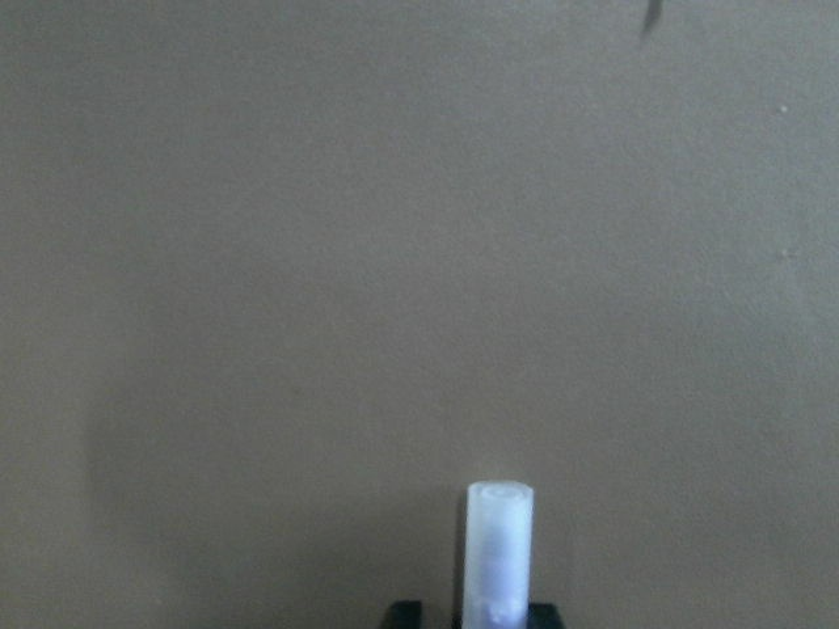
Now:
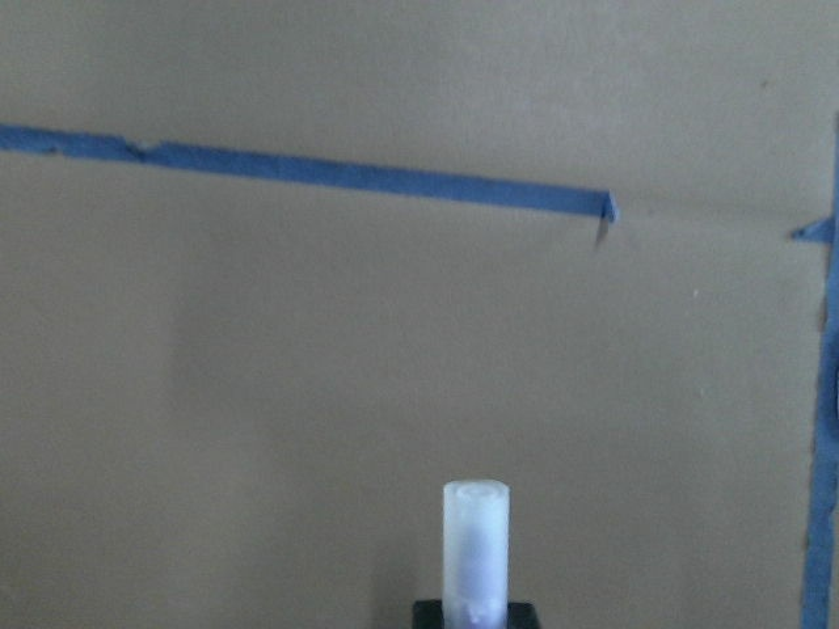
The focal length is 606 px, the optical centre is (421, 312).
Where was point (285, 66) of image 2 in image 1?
out of view
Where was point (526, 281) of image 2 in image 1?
[538, 86]
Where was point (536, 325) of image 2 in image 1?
[552, 153]
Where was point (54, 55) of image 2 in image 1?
out of view
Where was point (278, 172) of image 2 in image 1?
out of view
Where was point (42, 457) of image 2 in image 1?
out of view
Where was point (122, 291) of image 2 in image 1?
out of view
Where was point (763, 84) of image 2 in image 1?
out of view
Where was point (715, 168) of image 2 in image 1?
out of view
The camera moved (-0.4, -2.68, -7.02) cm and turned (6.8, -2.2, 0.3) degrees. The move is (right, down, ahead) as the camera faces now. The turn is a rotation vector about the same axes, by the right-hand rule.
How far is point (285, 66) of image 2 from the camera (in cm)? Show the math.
Same point in image 1: out of view, so can't triangulate
Estimated depth ≈ 23.5 cm
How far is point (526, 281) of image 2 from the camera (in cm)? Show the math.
Same point in image 1: (538, 86)
Lens distortion: small
Without the rotation = (538, 86) rotated by (-6.8, 2.2, -0.3) degrees = (557, 163)
Shift in y = 163 - 281 = -118 px
Pixels from centre = 163 - 312 = -149 px
Depth = (focal length * move down - pixels from centre * move ahead) / shift = (606 * (-2.68) - (-149) * (-7.02)) / (-118) = (-1624.08 - 1045.98) / (-118) = -2670.06 / (-118) = 22.6 cm
